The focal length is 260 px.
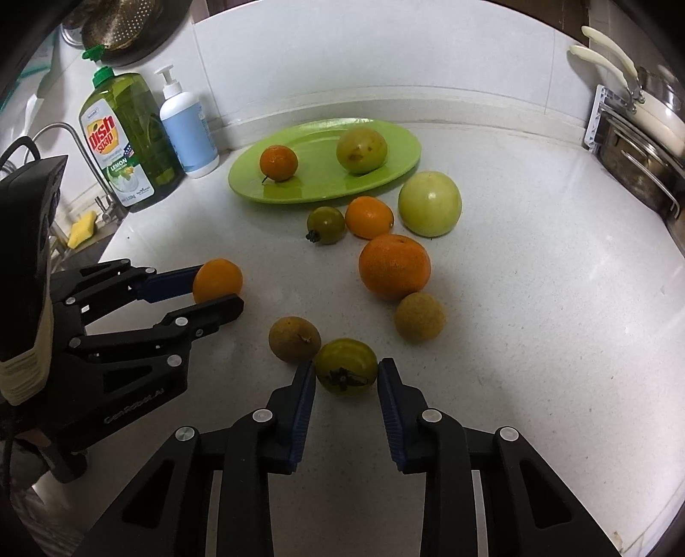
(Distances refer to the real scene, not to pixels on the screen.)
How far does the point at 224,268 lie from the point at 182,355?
0.224 ft

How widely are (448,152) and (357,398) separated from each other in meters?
0.30

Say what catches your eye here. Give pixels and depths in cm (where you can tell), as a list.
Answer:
- green dish soap bottle [128, 142]
- tap [81, 150]
- white pump bottle [186, 129]: 25.4 cm

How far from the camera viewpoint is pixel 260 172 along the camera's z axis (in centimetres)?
26.9

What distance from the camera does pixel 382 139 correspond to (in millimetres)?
221

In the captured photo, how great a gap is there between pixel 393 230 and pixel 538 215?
156 mm

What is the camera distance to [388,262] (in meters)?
0.14

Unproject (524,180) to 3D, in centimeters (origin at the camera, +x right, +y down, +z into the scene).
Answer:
(21.1, -13.5, 23.9)

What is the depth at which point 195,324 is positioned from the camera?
125mm

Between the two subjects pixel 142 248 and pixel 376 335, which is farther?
pixel 142 248

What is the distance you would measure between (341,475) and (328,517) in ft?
0.08

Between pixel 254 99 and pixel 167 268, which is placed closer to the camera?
pixel 167 268

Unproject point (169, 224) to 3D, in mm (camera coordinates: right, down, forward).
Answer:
(-215, -86, 261)

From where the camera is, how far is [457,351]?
141 millimetres

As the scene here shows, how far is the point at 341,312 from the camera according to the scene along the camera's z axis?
16.5cm

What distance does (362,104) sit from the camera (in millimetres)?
326

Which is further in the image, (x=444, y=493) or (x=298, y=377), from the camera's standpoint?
(x=298, y=377)

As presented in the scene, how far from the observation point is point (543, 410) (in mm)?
111
